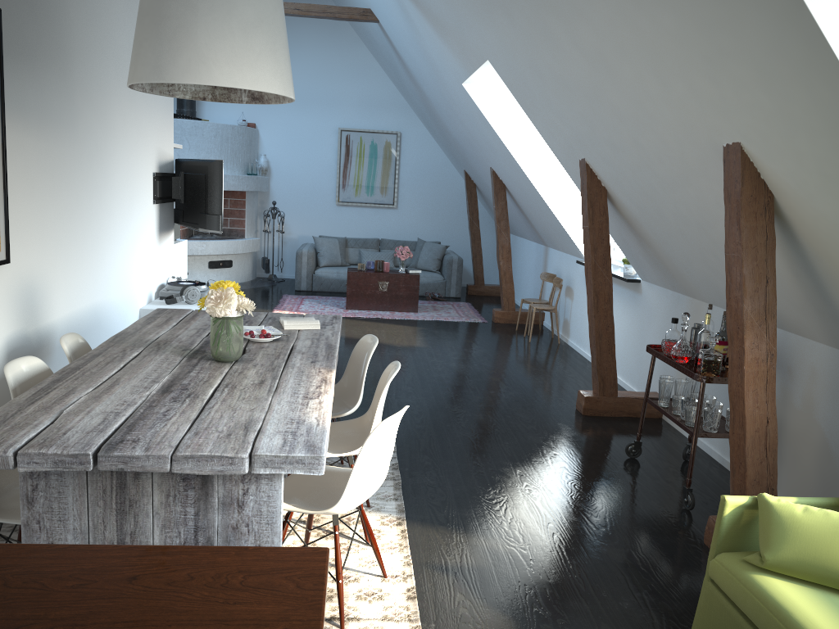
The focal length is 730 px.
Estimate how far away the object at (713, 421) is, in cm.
390.7
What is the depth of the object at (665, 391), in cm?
433.1
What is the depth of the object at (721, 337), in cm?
396.6
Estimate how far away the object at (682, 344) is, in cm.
409.8
